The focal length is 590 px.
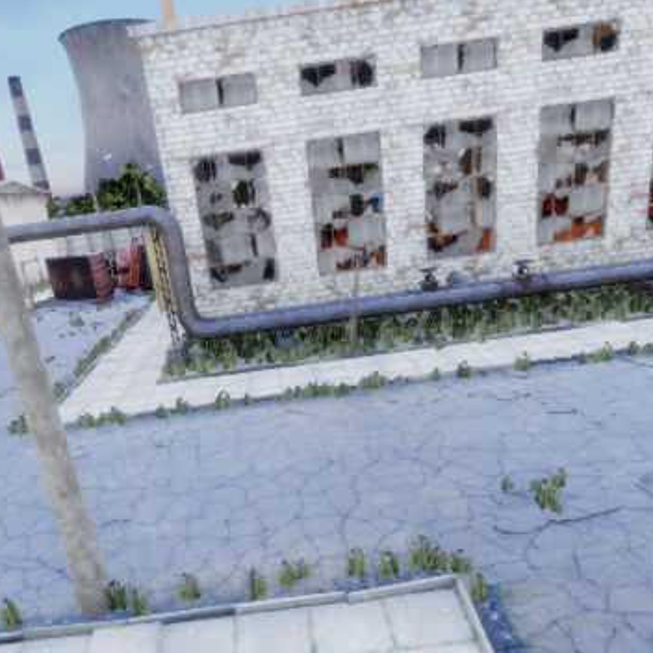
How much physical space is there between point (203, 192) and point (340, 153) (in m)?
9.92

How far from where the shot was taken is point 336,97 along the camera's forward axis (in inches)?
956

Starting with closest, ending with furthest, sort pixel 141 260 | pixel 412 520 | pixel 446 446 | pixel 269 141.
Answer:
pixel 412 520 < pixel 446 446 < pixel 269 141 < pixel 141 260

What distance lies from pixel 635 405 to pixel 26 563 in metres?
12.8

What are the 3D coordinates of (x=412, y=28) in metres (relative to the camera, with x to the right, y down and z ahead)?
(2.96, -10.47, 24.16)

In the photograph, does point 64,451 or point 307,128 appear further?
point 307,128

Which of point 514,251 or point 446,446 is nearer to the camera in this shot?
point 446,446

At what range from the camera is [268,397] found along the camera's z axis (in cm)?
1625

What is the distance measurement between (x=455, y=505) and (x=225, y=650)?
15.5 feet

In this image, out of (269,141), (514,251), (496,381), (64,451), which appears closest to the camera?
(64,451)

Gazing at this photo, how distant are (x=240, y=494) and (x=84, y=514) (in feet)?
12.7

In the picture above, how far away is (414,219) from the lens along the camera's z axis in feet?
83.7

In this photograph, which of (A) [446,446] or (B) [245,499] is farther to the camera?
(A) [446,446]

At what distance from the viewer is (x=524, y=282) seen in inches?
862

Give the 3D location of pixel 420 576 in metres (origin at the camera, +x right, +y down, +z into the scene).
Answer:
(1.33, 3.57, 8.13)

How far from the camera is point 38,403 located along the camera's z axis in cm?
707

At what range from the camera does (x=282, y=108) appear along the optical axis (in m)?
24.1

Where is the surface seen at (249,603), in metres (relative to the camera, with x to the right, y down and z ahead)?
(-1.05, 3.80, 7.56)

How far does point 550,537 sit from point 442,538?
156 centimetres

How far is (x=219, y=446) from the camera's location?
13.4 m

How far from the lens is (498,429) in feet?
42.4

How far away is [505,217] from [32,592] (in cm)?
2268

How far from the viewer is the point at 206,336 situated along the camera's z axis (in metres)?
21.0
